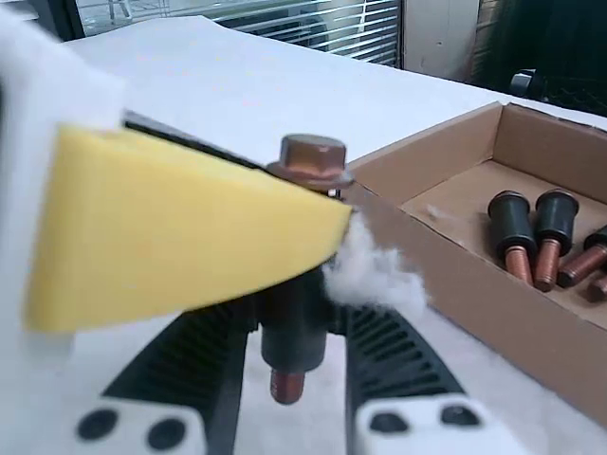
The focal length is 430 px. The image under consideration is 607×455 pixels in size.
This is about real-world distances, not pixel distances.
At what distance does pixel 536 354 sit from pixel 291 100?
12.45 inches

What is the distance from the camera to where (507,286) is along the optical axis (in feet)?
0.509

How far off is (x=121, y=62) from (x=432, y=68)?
0.863 meters

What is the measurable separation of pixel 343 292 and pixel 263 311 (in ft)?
0.075

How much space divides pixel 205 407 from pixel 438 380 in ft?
0.152

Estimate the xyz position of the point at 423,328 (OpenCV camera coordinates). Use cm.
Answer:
(4.9, 4.4, 18.6)

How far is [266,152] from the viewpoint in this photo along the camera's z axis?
0.320 meters

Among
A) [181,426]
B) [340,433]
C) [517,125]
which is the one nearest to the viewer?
[181,426]

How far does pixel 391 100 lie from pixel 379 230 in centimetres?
26.0

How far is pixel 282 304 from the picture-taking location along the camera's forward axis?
0.369ft

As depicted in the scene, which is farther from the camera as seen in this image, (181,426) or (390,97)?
(390,97)

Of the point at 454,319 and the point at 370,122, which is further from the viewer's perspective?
the point at 370,122

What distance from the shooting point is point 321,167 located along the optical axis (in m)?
0.103

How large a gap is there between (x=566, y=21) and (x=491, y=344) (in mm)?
642

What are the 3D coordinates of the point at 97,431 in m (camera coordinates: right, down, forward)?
(-0.036, 0.034, 0.071)

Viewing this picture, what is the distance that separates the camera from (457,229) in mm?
239

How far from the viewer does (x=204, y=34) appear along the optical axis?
0.606m

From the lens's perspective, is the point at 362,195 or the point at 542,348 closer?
the point at 542,348

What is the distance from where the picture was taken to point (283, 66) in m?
0.493

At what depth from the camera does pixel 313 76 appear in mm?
469

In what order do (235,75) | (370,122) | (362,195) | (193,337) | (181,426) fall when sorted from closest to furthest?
(181,426) < (193,337) < (362,195) < (370,122) < (235,75)

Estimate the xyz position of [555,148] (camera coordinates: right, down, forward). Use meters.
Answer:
(0.151, -0.049, 0.266)

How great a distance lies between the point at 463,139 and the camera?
281mm
